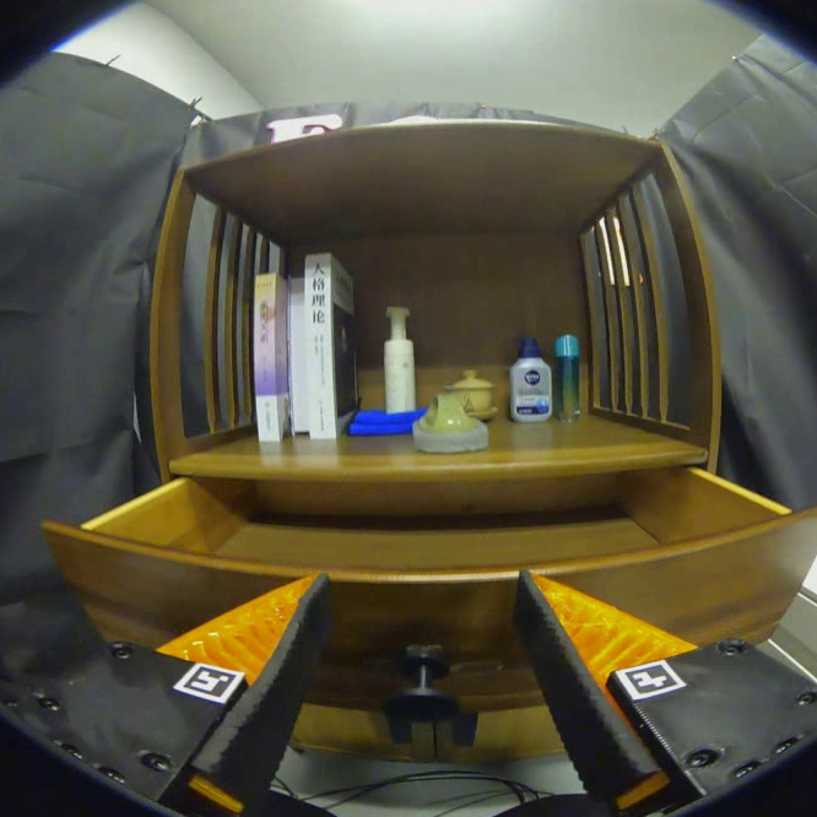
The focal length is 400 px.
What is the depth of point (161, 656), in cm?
6.5
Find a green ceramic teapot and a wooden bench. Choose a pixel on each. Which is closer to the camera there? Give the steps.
Green ceramic teapot: at (452, 422), depth ≈ 38.6 cm
Wooden bench: at (616, 454), depth ≈ 33.6 cm
Compare the depths: 33.6 < 38.6
Closer: wooden bench
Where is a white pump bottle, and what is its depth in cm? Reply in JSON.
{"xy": [399, 360], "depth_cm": 56.5}
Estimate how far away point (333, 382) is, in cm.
48.8
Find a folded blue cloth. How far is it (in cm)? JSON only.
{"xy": [384, 422], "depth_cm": 51.8}
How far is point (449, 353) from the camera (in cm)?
66.3
